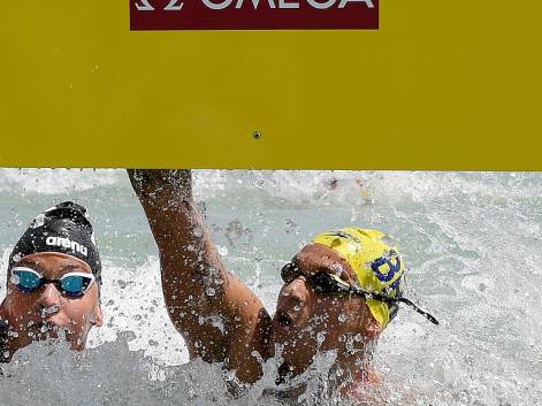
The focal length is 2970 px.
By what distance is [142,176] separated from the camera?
8.58m

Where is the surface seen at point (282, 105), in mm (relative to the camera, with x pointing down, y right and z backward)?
(-255, 30, -7754)

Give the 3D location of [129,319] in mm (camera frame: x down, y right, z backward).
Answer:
(571, -695, -14566)

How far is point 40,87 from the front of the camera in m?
7.75

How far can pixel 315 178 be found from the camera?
76.7 ft

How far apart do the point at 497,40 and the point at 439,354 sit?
13.5ft

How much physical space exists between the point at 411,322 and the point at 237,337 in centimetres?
445

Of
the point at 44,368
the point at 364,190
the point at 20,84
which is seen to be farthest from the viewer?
the point at 364,190

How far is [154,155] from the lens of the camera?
7.81 metres

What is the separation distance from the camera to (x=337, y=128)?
7.76 metres

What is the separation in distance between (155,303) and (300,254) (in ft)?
16.7

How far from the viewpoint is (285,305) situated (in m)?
9.78

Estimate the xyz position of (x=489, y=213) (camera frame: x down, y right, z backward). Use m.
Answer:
(0.07, 1.47, -20.01)

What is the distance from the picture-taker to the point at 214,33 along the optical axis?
25.4 feet

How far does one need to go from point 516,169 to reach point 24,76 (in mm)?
1306

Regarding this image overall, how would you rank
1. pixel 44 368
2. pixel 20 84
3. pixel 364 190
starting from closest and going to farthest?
pixel 20 84, pixel 44 368, pixel 364 190

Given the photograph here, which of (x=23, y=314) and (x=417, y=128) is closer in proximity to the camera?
(x=417, y=128)

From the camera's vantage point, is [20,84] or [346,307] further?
[346,307]

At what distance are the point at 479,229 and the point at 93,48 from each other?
7504 mm

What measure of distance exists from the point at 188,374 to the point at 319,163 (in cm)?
227

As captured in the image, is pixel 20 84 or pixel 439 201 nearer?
pixel 20 84

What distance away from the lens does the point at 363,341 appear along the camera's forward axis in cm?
1028

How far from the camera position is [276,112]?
7753 mm
